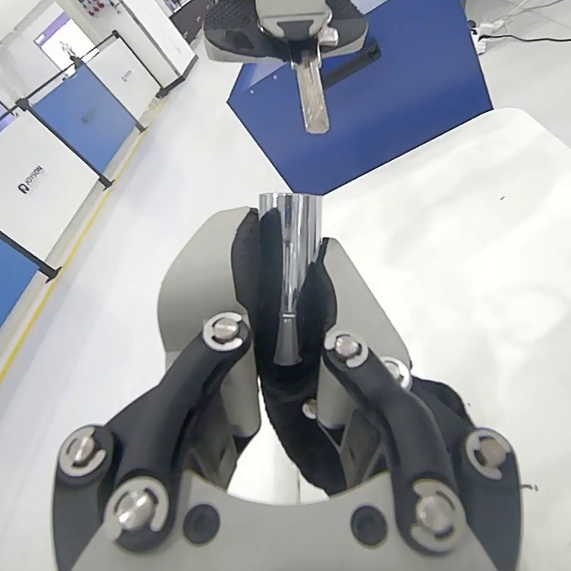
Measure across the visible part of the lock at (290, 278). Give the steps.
Actual size: about 5.0 cm
Edges: (290, 192), (290, 364)
Size in pixels = 364 - 192 = 172 px
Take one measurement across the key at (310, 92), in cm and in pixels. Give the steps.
Actual size: about 2.7 cm
Edges: (305, 52), (316, 134)
Size in pixels = sqrt((316 - 305)^2 + (134 - 52)^2) = 83 px
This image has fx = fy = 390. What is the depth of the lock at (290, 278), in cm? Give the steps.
Depth = focal length * actual size / size in pixels = 390 * 5.0 / 172 = 11.3 cm
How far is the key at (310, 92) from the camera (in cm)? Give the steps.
Depth = focal length * actual size / size in pixels = 390 * 2.7 / 83 = 12.7 cm
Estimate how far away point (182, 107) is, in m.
4.91
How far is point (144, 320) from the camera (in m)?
1.99
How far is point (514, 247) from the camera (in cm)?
43.5
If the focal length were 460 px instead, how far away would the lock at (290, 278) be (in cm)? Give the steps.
Depth = focal length * actual size / size in pixels = 460 * 5.0 / 172 = 13.4 cm
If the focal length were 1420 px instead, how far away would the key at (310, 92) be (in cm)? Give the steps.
Depth = focal length * actual size / size in pixels = 1420 * 2.7 / 83 = 46.2 cm
